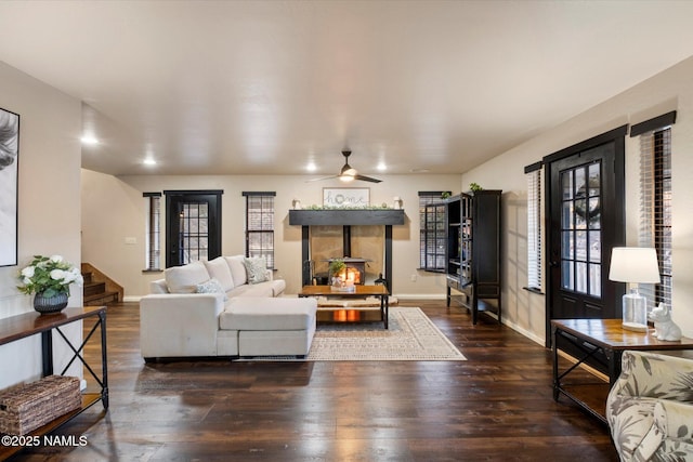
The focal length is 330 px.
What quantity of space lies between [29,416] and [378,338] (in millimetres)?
3074

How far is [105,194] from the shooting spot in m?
6.33

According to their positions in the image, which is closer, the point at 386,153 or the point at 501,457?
the point at 501,457

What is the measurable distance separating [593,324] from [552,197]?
1.68m

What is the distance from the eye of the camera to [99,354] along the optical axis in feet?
11.6

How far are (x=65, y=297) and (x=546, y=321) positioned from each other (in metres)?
4.54

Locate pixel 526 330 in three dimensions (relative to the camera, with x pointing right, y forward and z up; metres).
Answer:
(2.29, 4.22, -1.26)

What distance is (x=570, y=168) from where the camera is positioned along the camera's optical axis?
11.1ft

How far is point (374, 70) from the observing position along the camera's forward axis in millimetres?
2287

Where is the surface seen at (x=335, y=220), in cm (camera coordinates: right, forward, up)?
(-21, 622, 20)

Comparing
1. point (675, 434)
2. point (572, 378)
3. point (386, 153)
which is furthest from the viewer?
point (386, 153)

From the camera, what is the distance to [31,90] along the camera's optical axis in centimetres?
239

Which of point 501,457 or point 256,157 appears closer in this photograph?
point 501,457

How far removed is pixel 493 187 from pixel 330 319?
3201mm

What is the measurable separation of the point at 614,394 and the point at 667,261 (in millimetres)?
1297

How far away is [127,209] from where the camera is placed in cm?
633

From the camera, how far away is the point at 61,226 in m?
2.61

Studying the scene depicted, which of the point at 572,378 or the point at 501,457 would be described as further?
the point at 572,378

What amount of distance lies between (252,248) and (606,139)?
5.62 meters

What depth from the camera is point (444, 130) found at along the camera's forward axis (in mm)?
3676

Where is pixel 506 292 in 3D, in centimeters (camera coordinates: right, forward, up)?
(233, 486, -90)

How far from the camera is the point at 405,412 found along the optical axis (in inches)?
94.4

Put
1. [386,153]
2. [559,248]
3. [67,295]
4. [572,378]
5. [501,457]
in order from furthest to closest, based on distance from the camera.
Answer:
1. [386,153]
2. [559,248]
3. [572,378]
4. [67,295]
5. [501,457]
